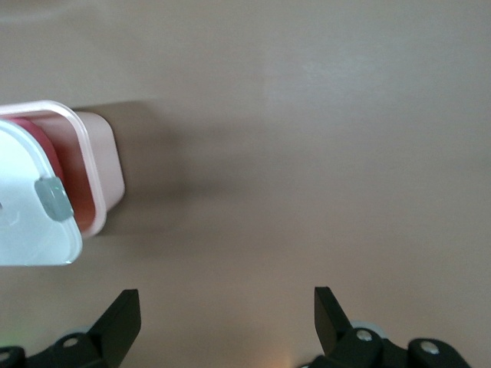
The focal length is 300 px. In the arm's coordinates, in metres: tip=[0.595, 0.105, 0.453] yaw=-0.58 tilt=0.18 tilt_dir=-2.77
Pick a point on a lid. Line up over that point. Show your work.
Lid: at (40, 234)
Going straight down, the gripper lands at: (263, 156)
Gap right in the picture ≈ -0.327 m
Gap up in the picture ≈ -0.085 m
Picture right, in the arm's axes = (cos(yaw), sin(yaw)) = (cos(-0.58), sin(-0.58)) = (0.836, -0.548)
Picture up, in the arm's axes = (-sin(yaw), cos(yaw)) = (0.548, 0.836)
Move = gap right * picture right + gap up * picture up = -0.327 * (0.836, -0.548) + (-0.085) * (0.548, 0.836) = (-0.320, 0.108) m
New position = tip + move = (0.595, 0.105) + (-0.320, 0.108) = (0.275, 0.213) m
Distance to move = sqrt((-0.320)^2 + 0.108^2) = 0.338 m
Lined up already (within 0.02 m)? 0.338 >= 0.02, so no
